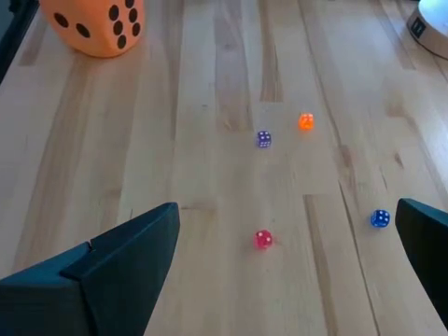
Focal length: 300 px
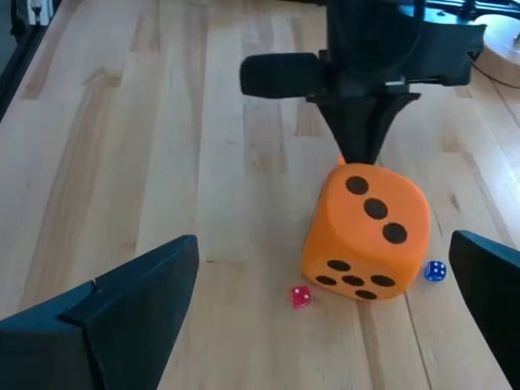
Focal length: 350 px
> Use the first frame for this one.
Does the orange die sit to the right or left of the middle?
left
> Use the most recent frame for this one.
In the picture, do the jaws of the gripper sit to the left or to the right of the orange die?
left
